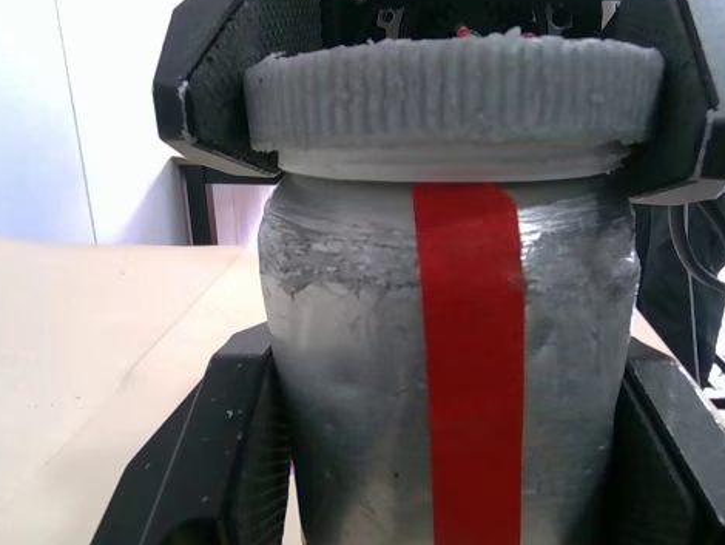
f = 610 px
Estimate the distance from the camera to the jar at <446, 436>. I need it in mm.
=> The camera is 63 mm from the jar at <446, 436>.
If I'm looking through this camera, how far away is pixel <381, 250>? I need it in mm.
=> I'd estimate 61 mm.
Please give distance of pixel <71, 148> from pixel <619, 436>. I need it in mm.
=> Roughly 1057 mm.
